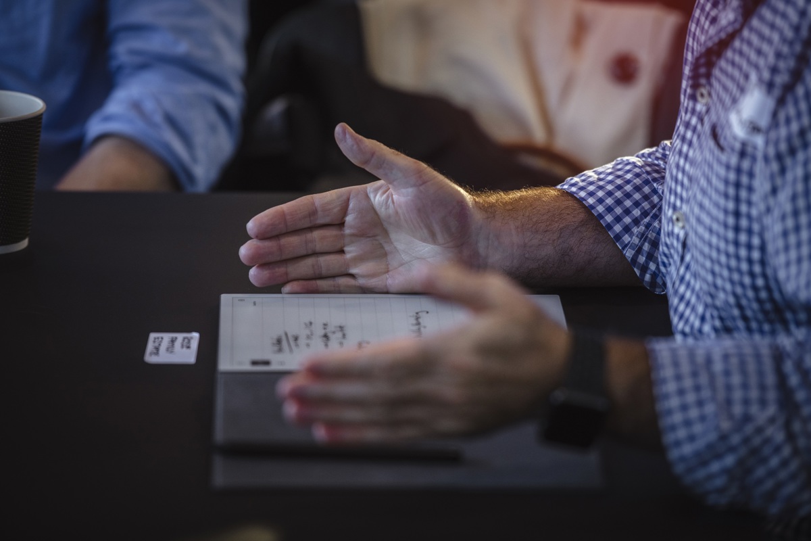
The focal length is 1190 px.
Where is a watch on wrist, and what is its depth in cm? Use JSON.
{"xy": [579, 395], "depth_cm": 75.7}
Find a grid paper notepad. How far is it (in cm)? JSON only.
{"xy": [329, 325], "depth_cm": 89.6}
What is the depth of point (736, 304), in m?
0.834
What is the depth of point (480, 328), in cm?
73.8
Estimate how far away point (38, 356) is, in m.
0.850
